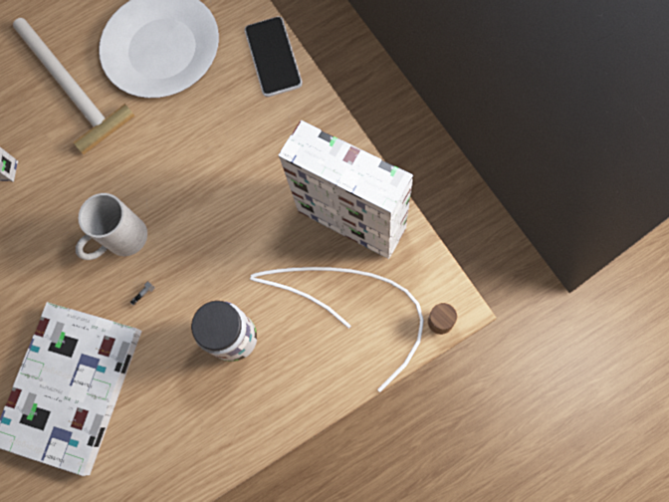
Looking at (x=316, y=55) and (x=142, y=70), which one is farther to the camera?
(x=316, y=55)

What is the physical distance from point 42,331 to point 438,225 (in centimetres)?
105.7

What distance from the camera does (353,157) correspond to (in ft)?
2.858

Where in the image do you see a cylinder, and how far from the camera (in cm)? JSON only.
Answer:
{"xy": [442, 318], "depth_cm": 98.6}

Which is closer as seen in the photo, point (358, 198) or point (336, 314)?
point (358, 198)

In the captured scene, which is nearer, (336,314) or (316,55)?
(336,314)

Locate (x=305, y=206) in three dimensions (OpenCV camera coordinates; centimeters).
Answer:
(-4.6, -6.9, 104.5)

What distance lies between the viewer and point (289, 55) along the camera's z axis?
1170 millimetres

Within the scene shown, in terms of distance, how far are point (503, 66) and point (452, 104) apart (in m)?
0.356

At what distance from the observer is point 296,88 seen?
3.791ft

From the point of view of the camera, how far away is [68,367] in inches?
40.43

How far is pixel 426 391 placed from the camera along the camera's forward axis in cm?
166.3

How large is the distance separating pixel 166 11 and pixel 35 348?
63.4cm

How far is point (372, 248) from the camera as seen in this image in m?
1.058

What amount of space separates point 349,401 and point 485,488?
753 mm

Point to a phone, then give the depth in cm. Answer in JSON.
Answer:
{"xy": [273, 57], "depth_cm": 117.1}

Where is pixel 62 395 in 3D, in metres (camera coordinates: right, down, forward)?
(-0.416, 0.221, 1.015)

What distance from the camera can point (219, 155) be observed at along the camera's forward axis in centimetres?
113.5

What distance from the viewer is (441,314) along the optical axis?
3.239 ft
